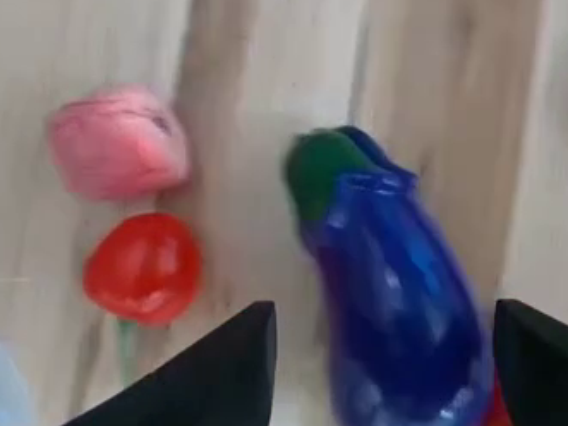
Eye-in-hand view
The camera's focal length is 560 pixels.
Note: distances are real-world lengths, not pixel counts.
Straight-line distance, the spot at pixel x=285, y=275 to the spot at pixel x=433, y=315: 4 centimetres.
Taking depth into account, the spot at pixel x=33, y=342 and the spot at pixel x=289, y=275 are 7 centimetres apart.
distance from the spot at pixel x=230, y=275 to the spot at pixel x=247, y=138 is roughly 3 centimetres
The spot at pixel x=433, y=315 lies at roughly 11 centimetres from the camera.
